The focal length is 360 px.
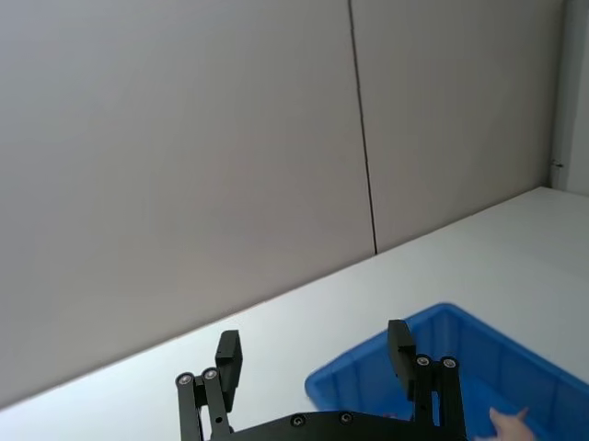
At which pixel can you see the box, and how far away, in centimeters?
(488, 354), 34.1 centimeters

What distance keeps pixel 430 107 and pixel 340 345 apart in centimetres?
40.9

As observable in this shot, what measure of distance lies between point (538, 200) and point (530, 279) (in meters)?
0.292

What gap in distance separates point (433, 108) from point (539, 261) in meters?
0.288

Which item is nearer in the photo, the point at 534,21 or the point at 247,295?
the point at 247,295

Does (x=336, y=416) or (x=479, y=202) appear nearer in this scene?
(x=336, y=416)

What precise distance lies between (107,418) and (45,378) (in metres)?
0.129

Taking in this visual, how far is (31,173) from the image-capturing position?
1.300ft

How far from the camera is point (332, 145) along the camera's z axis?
54.5cm

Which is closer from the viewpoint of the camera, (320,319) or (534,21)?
(320,319)

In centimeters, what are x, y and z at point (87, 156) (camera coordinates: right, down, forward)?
(-24.0, -6.8, 41.5)

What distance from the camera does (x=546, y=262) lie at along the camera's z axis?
530 mm

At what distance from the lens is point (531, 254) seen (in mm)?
553

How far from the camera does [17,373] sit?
444 mm

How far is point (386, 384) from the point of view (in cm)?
35.8

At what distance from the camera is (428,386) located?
0.149 meters

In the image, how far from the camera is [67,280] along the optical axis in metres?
0.444

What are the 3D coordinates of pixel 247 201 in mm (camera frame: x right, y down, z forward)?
(-70, -20, 514)
